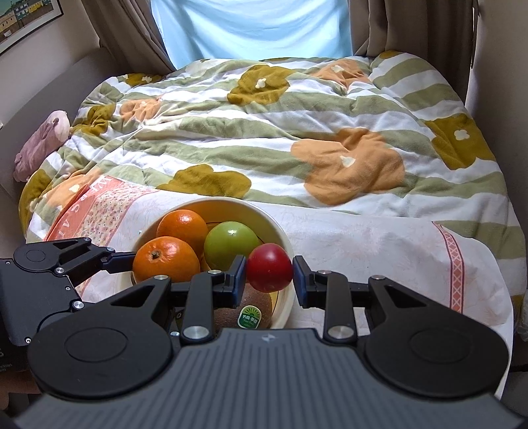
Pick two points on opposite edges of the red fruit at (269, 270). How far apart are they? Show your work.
Actual size ≈ 2.9 cm
Endpoints: (269, 243), (269, 292)
Apparent size = 292 - 243 = 49 px
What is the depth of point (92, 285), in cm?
27.6
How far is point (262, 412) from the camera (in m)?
0.033
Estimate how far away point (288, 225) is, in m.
0.290
